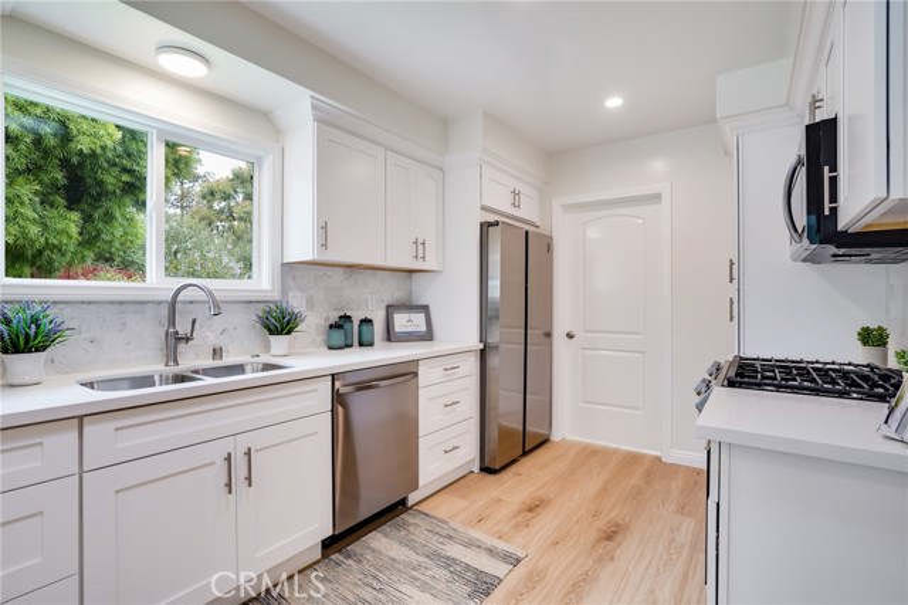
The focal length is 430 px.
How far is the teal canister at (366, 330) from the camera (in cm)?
289.1
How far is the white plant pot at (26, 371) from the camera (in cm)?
152.7
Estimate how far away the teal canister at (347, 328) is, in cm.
278.5
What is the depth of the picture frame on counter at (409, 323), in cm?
315.4
